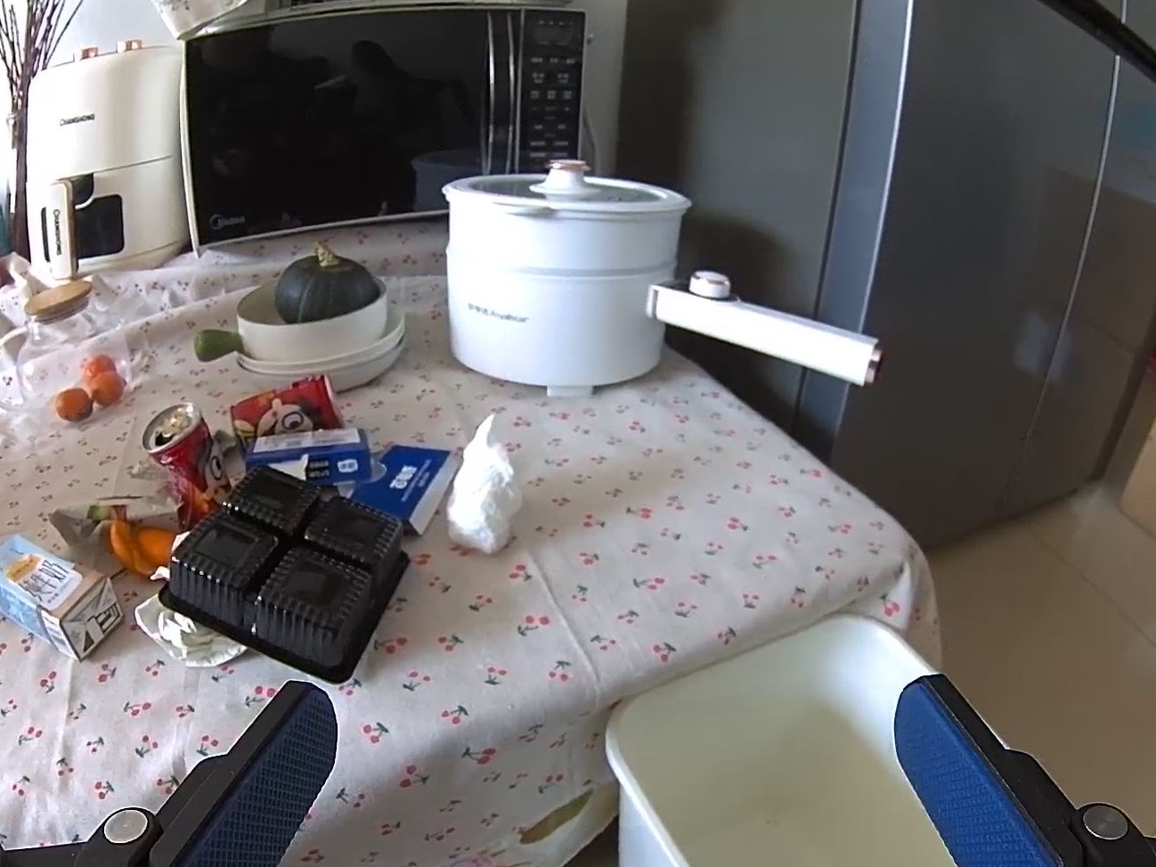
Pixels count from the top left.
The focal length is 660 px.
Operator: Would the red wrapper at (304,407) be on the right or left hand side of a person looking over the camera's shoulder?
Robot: Left
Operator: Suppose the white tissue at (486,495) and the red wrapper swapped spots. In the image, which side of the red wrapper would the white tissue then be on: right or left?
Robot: Left
